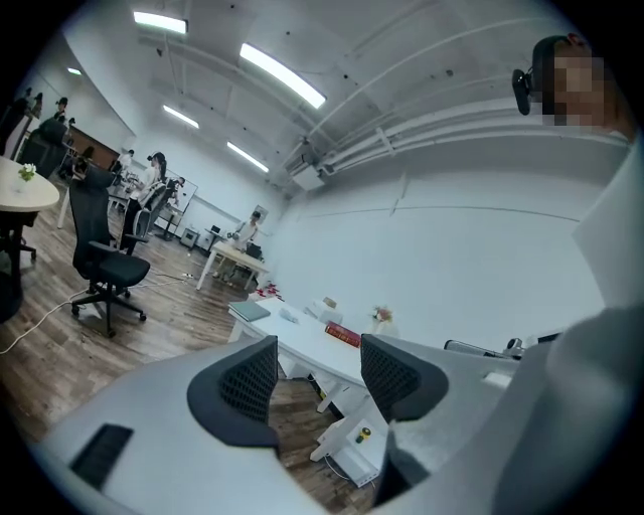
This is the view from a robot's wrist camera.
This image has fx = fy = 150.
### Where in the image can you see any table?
(302, 342)

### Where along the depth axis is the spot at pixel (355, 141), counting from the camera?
7.7 ft

